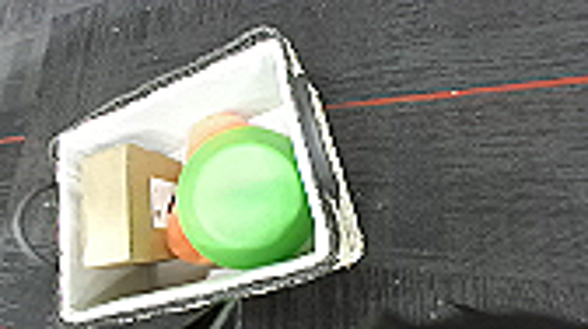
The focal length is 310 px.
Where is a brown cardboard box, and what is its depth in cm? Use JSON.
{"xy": [124, 239], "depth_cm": 40.2}
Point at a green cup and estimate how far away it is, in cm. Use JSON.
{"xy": [246, 218], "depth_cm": 36.6}
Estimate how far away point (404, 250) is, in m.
0.42
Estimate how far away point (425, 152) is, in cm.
43.6
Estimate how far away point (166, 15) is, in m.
0.70
